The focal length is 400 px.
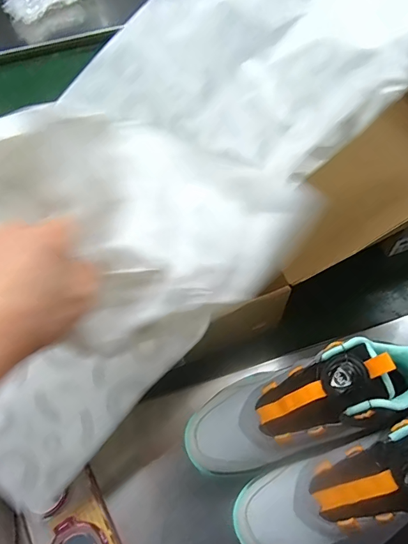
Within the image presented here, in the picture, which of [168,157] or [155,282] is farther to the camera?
[168,157]

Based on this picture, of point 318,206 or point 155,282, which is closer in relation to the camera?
point 155,282

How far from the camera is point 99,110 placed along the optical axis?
0.44 meters

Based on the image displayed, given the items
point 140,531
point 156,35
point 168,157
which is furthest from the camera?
point 140,531

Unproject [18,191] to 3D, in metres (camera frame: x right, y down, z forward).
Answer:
(-0.133, -0.057, 0.292)

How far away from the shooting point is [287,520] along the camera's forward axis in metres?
0.35

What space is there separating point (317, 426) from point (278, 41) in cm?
39.7

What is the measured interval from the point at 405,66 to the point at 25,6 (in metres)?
0.89

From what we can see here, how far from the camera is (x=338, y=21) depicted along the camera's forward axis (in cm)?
42.1

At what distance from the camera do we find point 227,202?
0.34 meters

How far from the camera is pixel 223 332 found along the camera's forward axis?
511 mm

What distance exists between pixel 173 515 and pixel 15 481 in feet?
0.96

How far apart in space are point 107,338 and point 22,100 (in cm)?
84.9

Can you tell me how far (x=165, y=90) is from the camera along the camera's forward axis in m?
0.43

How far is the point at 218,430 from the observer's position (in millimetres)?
395

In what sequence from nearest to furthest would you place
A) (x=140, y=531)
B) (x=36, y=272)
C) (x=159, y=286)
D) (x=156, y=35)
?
(x=36, y=272)
(x=159, y=286)
(x=156, y=35)
(x=140, y=531)

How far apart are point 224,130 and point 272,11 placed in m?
0.13

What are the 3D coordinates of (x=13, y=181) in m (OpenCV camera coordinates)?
(-0.135, -0.063, 0.289)

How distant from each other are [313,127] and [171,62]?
0.17m

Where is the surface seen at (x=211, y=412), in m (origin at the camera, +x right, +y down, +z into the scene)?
(0.007, 0.148, 0.412)

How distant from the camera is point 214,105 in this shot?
1.442 feet

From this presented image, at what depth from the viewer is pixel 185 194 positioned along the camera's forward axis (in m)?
0.33

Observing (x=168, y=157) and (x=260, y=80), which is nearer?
(x=168, y=157)
